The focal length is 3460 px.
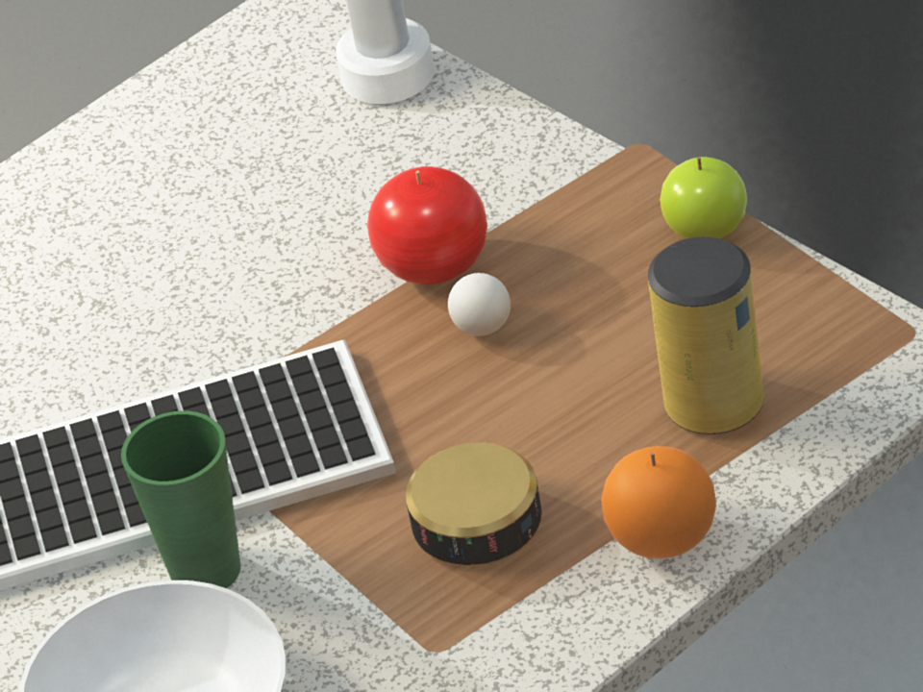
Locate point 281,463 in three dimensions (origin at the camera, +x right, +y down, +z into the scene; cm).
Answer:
(-11.9, 7.8, 228.3)

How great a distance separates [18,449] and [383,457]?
25.1 cm

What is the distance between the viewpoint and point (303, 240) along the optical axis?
247.5cm

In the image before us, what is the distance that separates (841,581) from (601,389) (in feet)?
2.54

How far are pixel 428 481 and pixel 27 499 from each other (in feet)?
0.90

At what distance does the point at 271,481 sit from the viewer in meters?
2.27

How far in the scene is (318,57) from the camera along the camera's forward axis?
263.2 centimetres

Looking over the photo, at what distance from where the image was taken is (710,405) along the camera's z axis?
2.25m

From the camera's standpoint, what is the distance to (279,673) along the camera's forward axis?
2112mm

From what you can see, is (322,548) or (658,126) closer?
(322,548)

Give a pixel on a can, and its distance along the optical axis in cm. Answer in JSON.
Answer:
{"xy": [706, 334], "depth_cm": 220.8}

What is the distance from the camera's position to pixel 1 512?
7.510 feet

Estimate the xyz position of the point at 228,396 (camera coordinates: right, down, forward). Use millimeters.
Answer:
(-158, 34, 2342)

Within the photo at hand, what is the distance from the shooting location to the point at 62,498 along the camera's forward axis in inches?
90.04

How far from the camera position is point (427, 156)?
2.53m

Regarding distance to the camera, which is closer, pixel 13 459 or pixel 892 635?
pixel 13 459

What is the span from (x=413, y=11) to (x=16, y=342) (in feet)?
4.49

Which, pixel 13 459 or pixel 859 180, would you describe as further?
pixel 859 180
